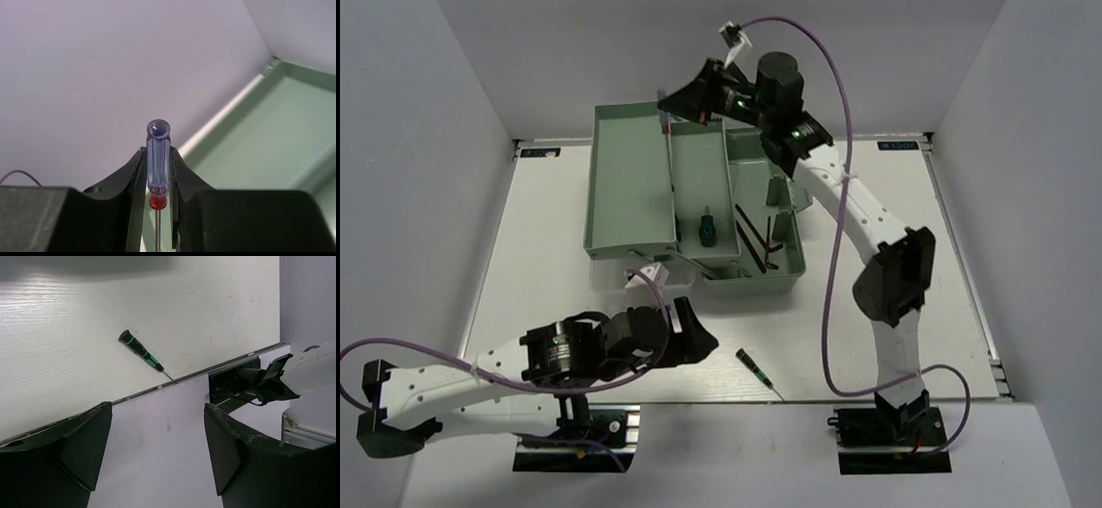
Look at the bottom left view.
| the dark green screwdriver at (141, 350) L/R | left |
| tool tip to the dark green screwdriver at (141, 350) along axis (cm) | 17 |
